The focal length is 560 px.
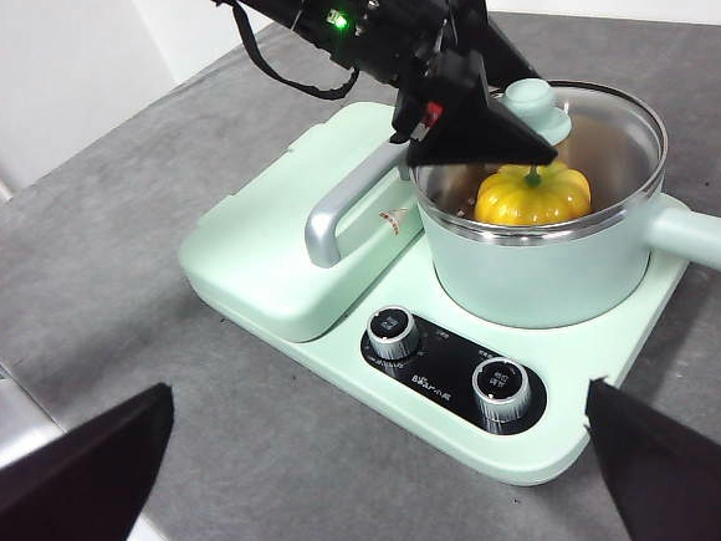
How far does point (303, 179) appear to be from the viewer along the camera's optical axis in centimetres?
50.5

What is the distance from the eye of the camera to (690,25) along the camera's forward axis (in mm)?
670

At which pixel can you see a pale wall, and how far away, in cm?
(46, 69), 138.6 cm

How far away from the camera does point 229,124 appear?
31.89 inches

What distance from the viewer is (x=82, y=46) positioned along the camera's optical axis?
55.89 inches

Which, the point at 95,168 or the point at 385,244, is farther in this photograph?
the point at 95,168

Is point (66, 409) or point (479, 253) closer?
point (479, 253)

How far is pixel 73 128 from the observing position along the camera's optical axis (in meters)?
1.485

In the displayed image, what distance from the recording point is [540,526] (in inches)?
13.32

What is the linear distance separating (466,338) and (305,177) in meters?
0.220

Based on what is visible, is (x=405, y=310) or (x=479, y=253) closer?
(x=479, y=253)

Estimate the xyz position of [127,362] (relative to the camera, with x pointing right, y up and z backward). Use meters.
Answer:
(-0.216, -0.086, -0.532)

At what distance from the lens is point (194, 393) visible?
1.586 ft

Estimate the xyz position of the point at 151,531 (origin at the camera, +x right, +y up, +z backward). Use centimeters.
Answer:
(-14.9, -18.6, -40.8)

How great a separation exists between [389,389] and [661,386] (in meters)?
0.186

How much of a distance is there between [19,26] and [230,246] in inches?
47.70

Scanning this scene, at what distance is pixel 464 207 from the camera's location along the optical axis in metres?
0.418

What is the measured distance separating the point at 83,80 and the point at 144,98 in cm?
16.4
